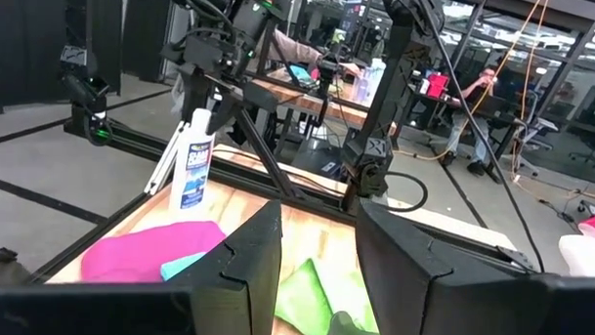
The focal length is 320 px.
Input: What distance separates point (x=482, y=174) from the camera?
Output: 4289mm, roughly.
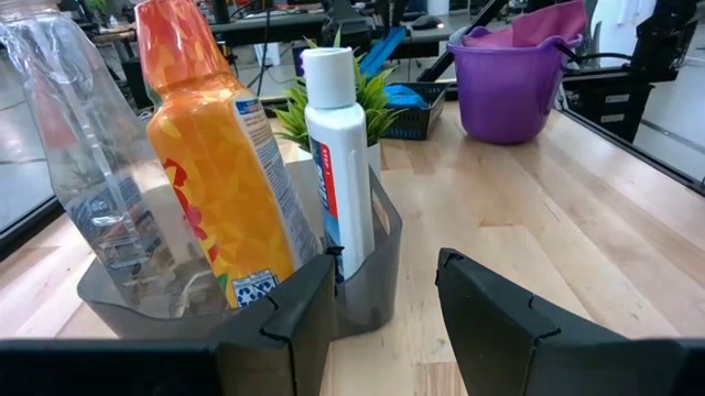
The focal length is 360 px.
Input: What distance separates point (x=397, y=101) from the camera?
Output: 504mm, roughly.
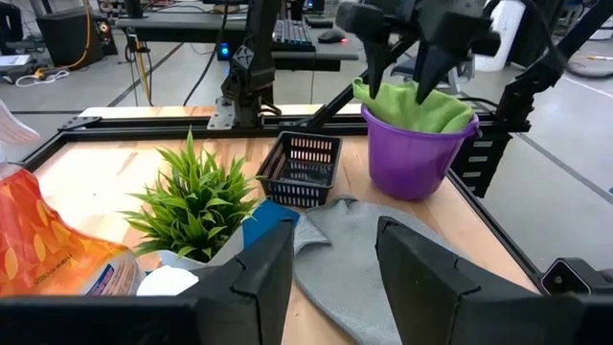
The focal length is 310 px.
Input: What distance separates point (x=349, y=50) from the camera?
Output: 1078mm, roughly.
